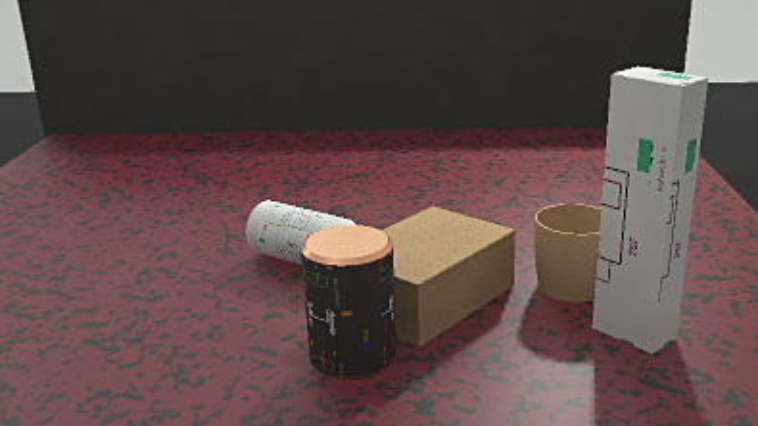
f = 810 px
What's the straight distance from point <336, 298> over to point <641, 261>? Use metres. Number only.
0.25

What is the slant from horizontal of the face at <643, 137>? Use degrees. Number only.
90

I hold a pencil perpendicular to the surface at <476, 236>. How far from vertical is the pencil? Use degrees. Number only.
1

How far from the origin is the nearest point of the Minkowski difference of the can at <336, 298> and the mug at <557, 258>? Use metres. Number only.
0.17

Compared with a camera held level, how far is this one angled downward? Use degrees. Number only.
22

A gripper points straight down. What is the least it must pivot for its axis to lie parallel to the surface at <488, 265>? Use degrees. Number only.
0

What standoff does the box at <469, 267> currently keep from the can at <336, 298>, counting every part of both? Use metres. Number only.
0.01

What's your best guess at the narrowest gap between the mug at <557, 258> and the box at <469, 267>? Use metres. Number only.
0.02

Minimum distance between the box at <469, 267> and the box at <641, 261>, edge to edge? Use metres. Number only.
0.10

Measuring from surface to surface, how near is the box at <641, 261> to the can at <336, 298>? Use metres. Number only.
0.18

